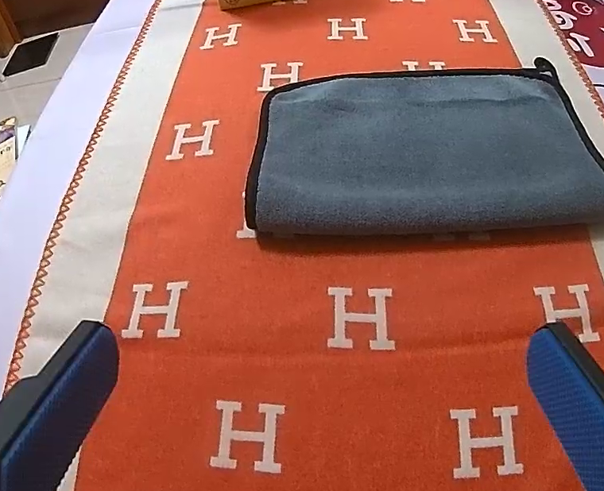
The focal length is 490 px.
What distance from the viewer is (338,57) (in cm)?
49.2

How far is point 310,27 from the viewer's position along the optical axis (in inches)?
20.87

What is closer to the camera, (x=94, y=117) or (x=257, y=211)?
(x=257, y=211)

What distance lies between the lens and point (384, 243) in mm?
362

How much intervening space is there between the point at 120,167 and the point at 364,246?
24.3cm

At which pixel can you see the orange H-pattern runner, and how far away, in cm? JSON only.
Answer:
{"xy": [289, 365], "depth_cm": 32.0}

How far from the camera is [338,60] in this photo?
48.8 centimetres

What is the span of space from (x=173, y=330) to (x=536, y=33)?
1.637 feet

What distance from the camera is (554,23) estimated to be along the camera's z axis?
49.7 centimetres

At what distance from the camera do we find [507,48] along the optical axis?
0.477 meters

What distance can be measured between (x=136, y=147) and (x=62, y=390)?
1.316 feet

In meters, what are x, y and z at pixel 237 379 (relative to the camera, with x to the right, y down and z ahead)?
(-0.043, 0.090, 0.319)

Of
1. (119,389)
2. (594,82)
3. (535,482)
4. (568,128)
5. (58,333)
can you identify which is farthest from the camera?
(594,82)

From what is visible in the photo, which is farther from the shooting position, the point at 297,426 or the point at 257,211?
the point at 257,211

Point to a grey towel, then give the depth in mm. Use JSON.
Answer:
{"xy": [428, 151], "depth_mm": 391}

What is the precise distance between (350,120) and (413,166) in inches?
2.99

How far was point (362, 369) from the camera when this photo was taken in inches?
12.30

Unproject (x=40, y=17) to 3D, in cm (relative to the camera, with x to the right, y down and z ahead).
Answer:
(-131.3, -108.4, 198.1)

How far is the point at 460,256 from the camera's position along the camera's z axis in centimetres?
34.8
